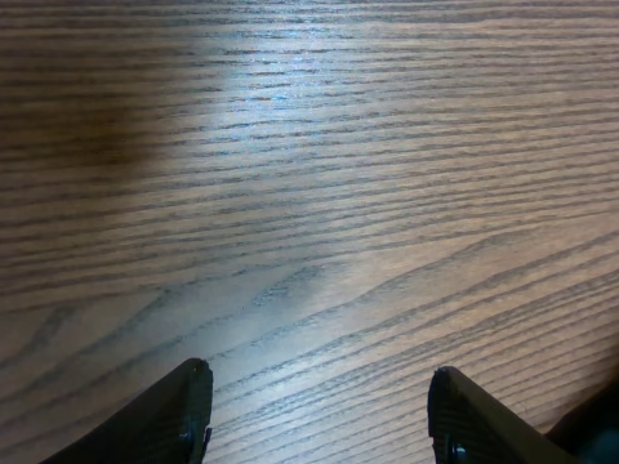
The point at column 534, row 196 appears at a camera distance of 17.3 centimeters.
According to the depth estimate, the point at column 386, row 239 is 16.1 centimeters from the camera.
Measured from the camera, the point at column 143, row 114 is 12.7 centimeters away.
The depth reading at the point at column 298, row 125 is 14.0 centimeters.
